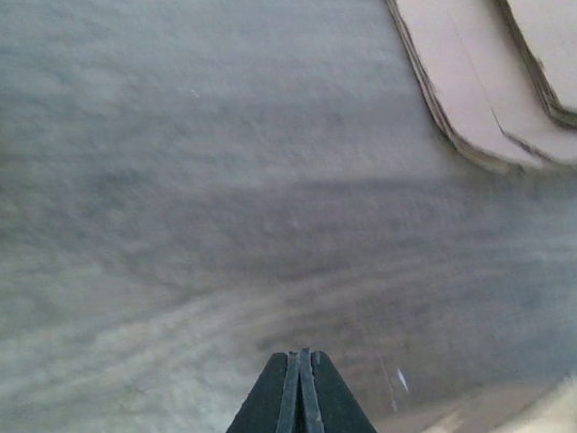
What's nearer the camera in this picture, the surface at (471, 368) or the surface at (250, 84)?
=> surface at (471, 368)
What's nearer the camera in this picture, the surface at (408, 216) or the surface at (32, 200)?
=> surface at (32, 200)
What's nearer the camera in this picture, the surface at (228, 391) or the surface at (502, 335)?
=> surface at (228, 391)
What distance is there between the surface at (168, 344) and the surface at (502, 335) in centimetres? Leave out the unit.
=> 23.3
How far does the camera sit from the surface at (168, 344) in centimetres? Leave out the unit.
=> 24.6
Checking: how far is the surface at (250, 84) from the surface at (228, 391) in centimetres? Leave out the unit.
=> 22.6
